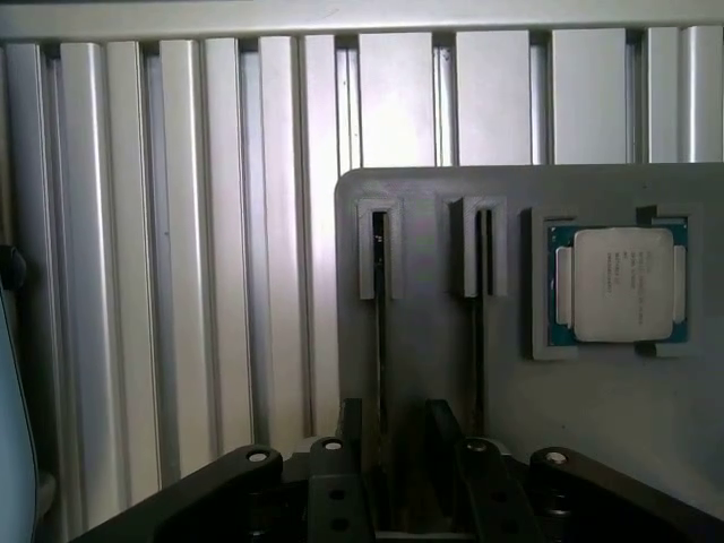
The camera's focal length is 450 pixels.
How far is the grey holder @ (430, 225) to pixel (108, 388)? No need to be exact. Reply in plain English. The distance from the grey holder @ (430, 225) to pixel (108, 388) is 150 millimetres.
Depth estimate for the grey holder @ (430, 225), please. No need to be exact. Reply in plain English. From the look of it, the grey holder @ (430, 225) is 176 millimetres from the camera.
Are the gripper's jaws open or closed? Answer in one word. Open
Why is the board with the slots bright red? It isn't red; it's grey.
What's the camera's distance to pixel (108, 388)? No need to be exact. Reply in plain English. Pixel (108, 388) lies at roughly 185 millimetres from the camera.
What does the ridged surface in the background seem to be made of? It seems to be made of silvery metal, probably aluminium.
